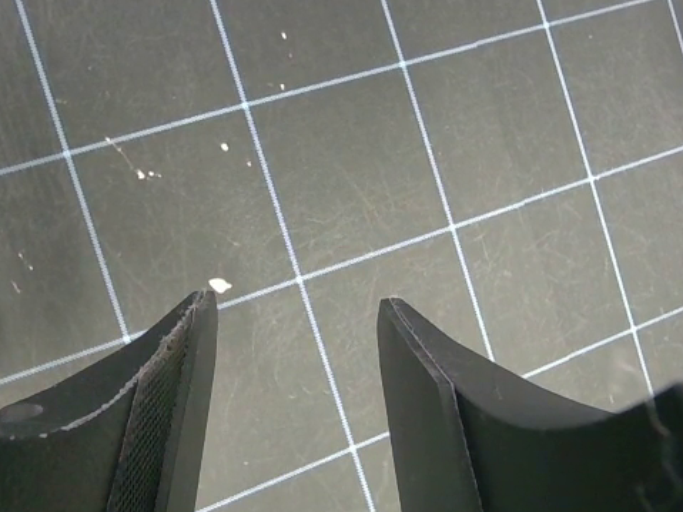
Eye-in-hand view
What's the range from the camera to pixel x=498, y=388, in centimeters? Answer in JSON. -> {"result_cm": 8.3}
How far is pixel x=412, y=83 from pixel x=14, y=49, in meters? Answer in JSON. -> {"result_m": 0.233}
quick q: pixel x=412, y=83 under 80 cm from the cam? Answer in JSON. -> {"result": true}
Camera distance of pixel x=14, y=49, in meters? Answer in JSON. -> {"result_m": 0.292}
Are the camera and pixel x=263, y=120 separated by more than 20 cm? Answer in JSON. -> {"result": true}
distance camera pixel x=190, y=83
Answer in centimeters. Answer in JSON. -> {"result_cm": 31.7}
